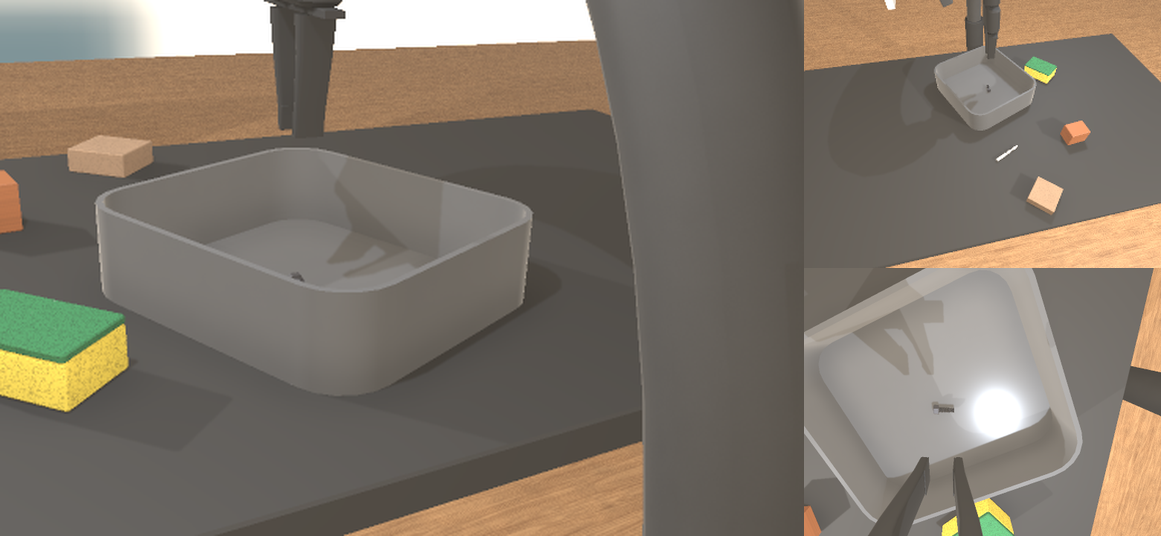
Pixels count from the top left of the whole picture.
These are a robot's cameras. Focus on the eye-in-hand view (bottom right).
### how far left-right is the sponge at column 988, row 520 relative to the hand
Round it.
6 centimetres to the right

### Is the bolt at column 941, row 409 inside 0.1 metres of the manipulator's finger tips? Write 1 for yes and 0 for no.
0

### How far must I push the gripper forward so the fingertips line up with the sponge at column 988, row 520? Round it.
~10 centimetres

